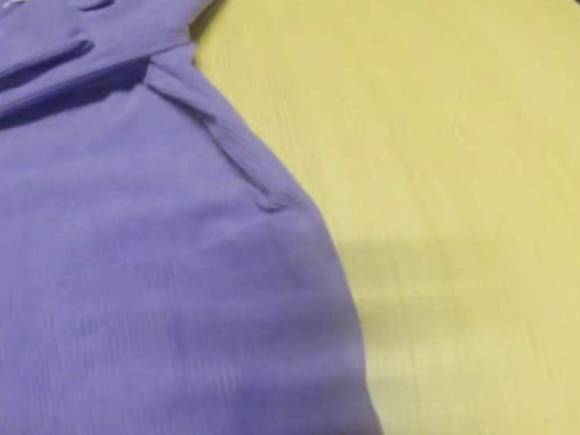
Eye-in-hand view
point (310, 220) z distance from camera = 8in
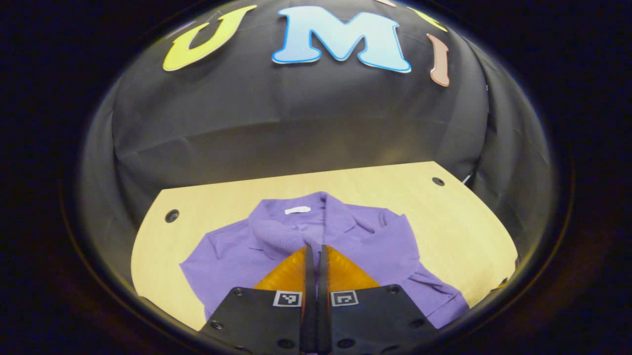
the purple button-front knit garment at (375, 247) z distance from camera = 9in
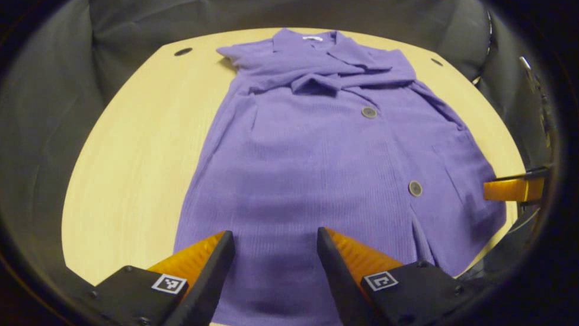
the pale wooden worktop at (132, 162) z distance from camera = 8in
